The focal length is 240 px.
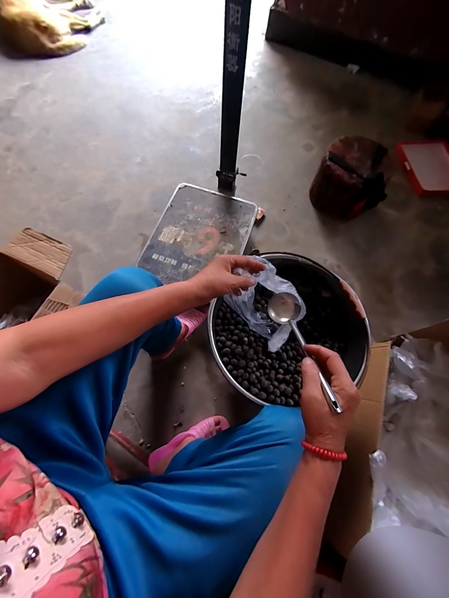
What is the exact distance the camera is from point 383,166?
0.846 meters

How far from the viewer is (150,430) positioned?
2.264 ft

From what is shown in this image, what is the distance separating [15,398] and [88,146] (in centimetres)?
122.3

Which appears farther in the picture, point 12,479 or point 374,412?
point 374,412

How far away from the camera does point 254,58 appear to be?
52.77 inches

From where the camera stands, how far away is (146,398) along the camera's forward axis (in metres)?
0.724

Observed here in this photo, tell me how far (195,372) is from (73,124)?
1.260 metres

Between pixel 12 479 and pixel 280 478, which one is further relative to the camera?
pixel 280 478

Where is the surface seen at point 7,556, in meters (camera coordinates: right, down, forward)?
(-0.165, 0.195, 0.182)

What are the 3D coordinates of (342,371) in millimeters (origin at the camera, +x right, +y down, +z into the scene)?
(144, 90, 294)

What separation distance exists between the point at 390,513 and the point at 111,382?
0.659 metres

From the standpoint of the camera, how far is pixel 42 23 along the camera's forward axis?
4.100 feet

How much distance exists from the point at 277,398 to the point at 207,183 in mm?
958

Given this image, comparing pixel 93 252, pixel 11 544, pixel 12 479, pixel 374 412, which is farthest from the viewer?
pixel 93 252

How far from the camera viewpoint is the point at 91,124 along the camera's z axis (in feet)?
3.670

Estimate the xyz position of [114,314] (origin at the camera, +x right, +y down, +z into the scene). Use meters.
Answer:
(-0.142, 0.020, 0.308)

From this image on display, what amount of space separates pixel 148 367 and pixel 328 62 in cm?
184.4

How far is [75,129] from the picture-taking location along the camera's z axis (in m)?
1.110

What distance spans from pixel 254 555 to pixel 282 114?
1581 mm

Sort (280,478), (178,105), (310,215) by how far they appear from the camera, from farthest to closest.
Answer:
1. (178,105)
2. (310,215)
3. (280,478)

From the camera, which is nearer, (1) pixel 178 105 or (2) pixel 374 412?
(2) pixel 374 412

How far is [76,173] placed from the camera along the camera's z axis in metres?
1.020

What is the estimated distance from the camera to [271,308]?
0.416 meters
